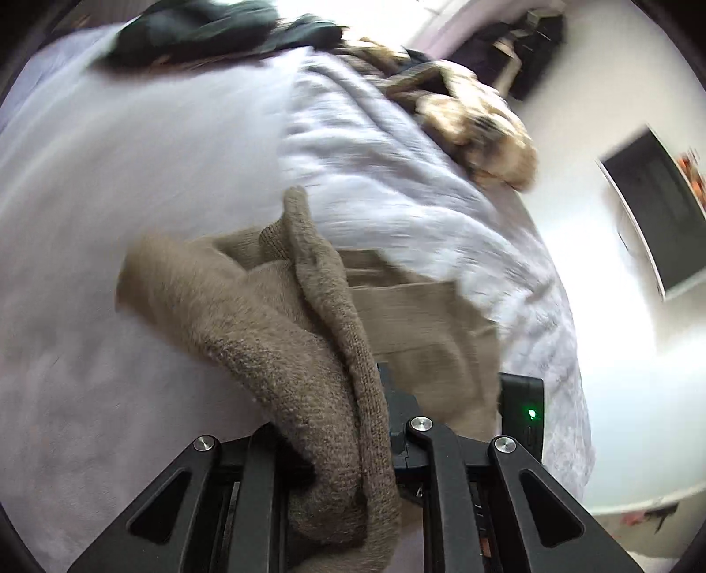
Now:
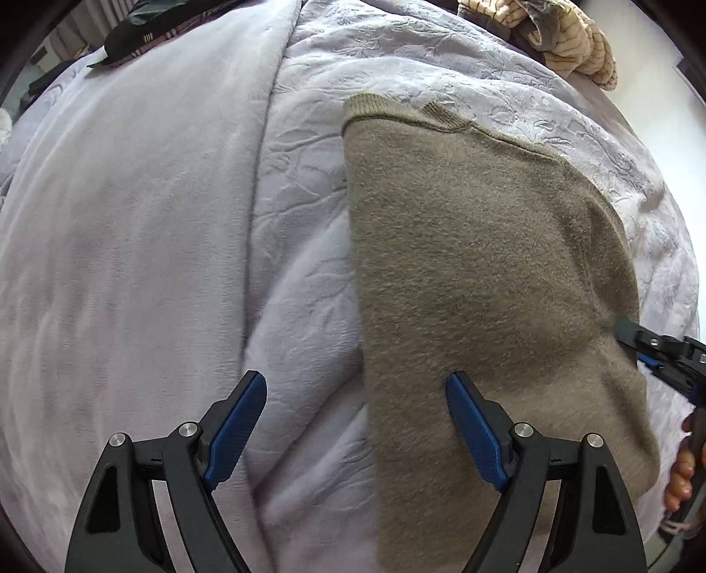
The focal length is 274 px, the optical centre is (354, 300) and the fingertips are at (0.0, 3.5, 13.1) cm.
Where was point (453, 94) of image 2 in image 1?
[403, 226]
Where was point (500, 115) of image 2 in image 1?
[433, 244]
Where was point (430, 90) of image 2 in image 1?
[388, 223]
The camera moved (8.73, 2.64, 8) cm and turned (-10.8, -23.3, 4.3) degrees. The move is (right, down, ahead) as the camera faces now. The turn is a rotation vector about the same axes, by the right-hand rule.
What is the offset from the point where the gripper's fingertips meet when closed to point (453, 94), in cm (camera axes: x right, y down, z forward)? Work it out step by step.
Match in image 1: (403, 226)
Lens distortion: too large to triangulate
Depth ≈ 18.0 cm
Right of the camera ≈ 8.8 cm
Down from the camera ≈ -18.4 cm
Offset = (right, down, depth) - fingertips = (8.8, -18.4, 18.0) - (0.0, 3.5, 13.1) = (8.8, -21.9, 4.9) cm
Between the fingers? no
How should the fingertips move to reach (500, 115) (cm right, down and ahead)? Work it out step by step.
Match in image 1: (433, 244)
Lens distortion: too large to triangulate
Depth ≈ 18.2 cm
Right of the camera ≈ 13.4 cm
Down from the camera ≈ -17.0 cm
Offset = (right, down, depth) - fingertips = (13.4, -17.0, 18.2) - (0.0, 3.5, 13.1) = (13.4, -20.5, 5.1) cm
Between the fingers? no
